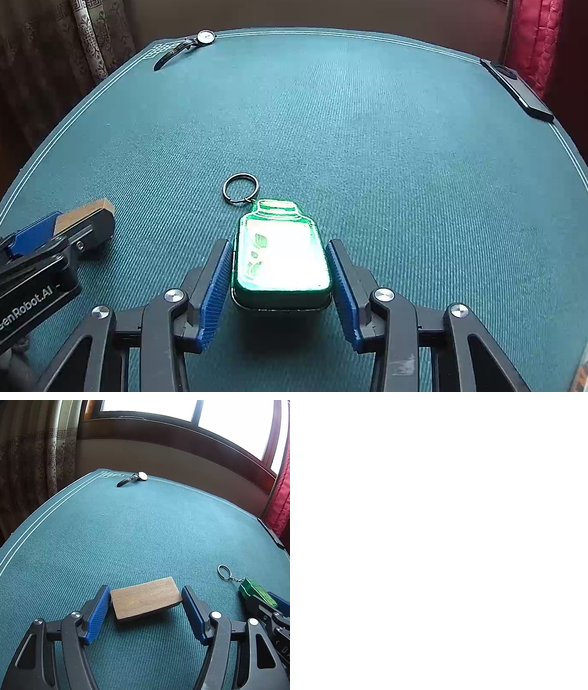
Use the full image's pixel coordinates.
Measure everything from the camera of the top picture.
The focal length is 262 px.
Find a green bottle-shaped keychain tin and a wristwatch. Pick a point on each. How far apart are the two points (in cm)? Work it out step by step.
Green bottle-shaped keychain tin: pixel (280, 256), depth ≈ 10.7 cm
Wristwatch: pixel (186, 47), depth ≈ 37.5 cm
Gap across the image ≈ 29.4 cm
Depth gap = 37.5 - 10.7 = 26.8 cm
Distance = √(gap across the image² + depth gap²) = √(29.4² + 26.8²) = 39.8 cm
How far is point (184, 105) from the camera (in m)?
0.26
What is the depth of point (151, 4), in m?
0.56
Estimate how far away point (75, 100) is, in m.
0.65
